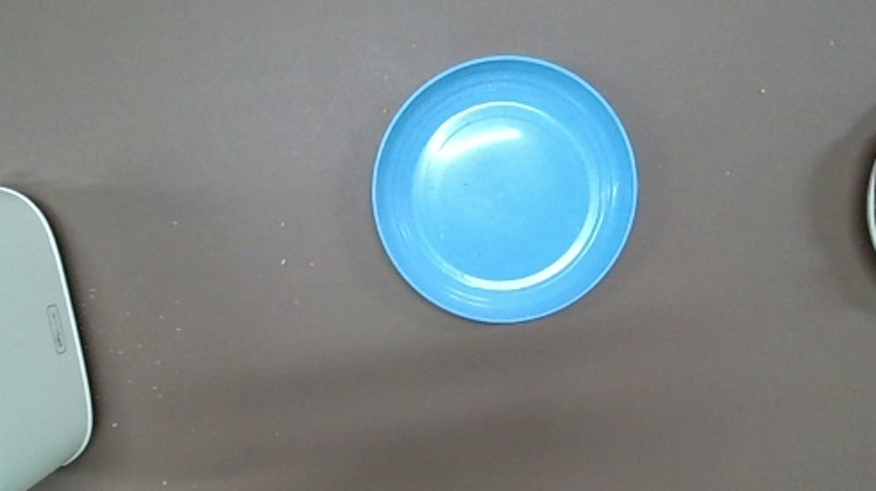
Input: the depth at the blue plate, in cm?
Output: 53.4
Input: How wide must the gripper open to fit around the blue plate, in cm?
Output: 19.7
